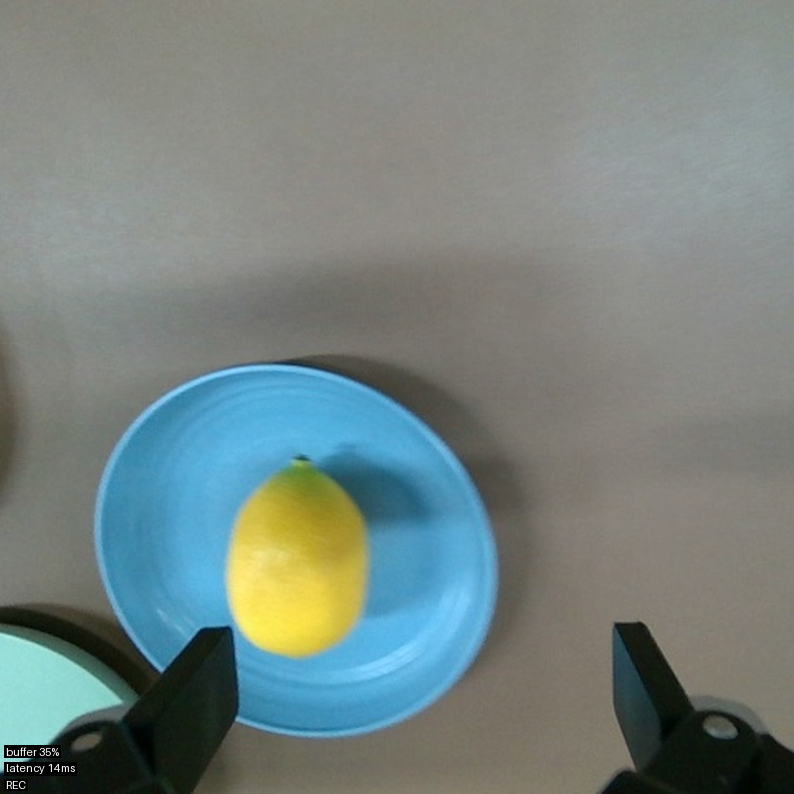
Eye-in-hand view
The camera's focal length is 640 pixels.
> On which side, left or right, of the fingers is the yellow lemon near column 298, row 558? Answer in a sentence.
Compared with the jaws, the yellow lemon near column 298, row 558 is off to the left.
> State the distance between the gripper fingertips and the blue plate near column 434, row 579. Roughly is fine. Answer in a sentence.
The gap from the gripper tips to the blue plate near column 434, row 579 is around 16cm.
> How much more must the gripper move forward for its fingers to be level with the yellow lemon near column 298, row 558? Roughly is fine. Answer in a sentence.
The gripper's remaining advance to be level with the yellow lemon near column 298, row 558 is 10cm.
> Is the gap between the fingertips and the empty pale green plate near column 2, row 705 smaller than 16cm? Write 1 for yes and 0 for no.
0
